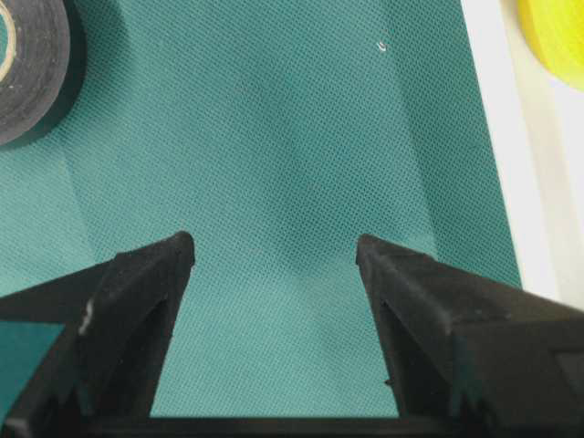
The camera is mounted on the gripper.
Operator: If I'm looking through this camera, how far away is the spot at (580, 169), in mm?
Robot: Roughly 214 millimetres from the viewpoint.
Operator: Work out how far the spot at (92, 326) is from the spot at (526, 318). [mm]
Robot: About 66 millimetres apart.
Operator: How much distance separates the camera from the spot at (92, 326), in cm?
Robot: 9.0 centimetres from the camera.
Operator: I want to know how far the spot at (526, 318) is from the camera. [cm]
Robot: The spot at (526, 318) sits about 9.1 centimetres away.
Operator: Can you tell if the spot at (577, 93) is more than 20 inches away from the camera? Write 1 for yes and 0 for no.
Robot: 0
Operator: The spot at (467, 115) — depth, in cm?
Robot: I'd estimate 21.2 centimetres.
